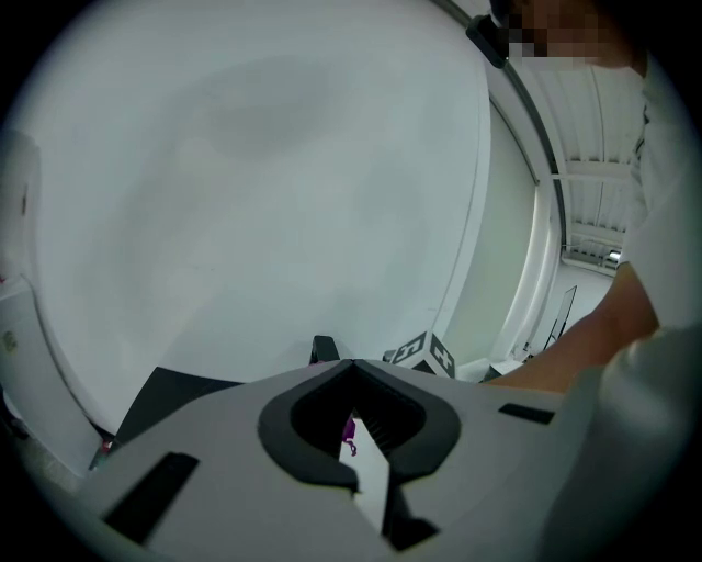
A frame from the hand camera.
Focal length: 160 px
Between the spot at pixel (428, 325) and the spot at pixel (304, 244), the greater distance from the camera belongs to the spot at pixel (428, 325).
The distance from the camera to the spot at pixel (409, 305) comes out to 0.46m.
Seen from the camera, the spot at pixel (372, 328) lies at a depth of 0.43m.
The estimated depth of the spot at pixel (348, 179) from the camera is 0.31m.
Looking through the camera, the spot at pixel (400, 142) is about 0.33m away.
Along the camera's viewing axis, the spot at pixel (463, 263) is 0.51m out.
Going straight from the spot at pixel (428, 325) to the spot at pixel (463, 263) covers 0.25m.
